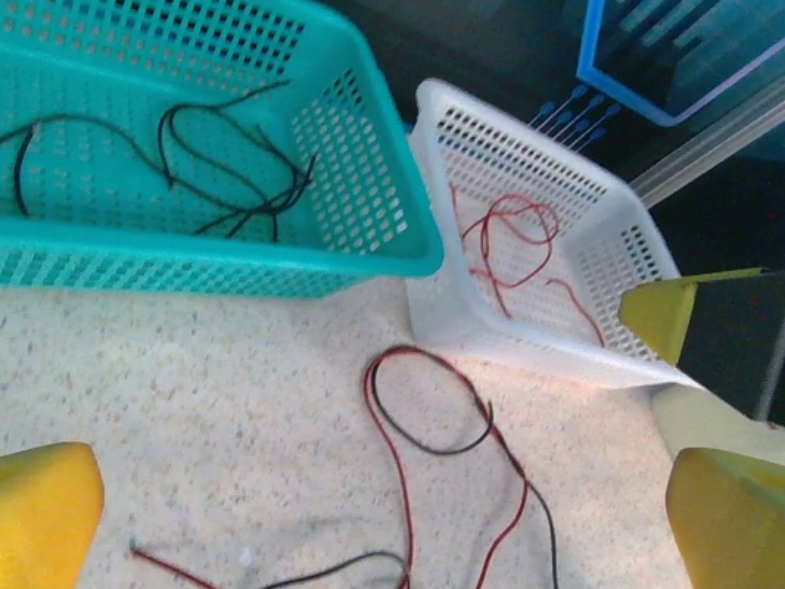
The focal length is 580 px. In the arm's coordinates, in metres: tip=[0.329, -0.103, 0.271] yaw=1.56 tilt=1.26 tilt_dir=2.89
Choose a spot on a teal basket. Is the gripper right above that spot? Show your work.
Teal basket: at (41, 16)
Going straight down, the gripper lands: below the picture
Gap right in the picture: about -0.142 m
Gap up in the picture: about 0.353 m
Picture right, in the arm's axes = (cos(yaw), sin(yaw)) = (cos(1.56), sin(1.56)) = (0.011, 1.000)
Picture up, in the arm's axes = (-sin(yaw), cos(yaw)) = (-1.000, 0.011)
Move = gap right * picture right + gap up * picture up = -0.142 * (0.011, 1.000) + 0.353 * (-1.000, 0.011) = (-0.355, -0.138) m
Goal = tip + move = (0.329, -0.103) + (-0.355, -0.138) = (-0.026, -0.241) m
Length of the move = sqrt((-0.355)^2 + (-0.138)^2) = 0.381 m
Lined up (within 0.02 m)? 0.381 >= 0.02, so no
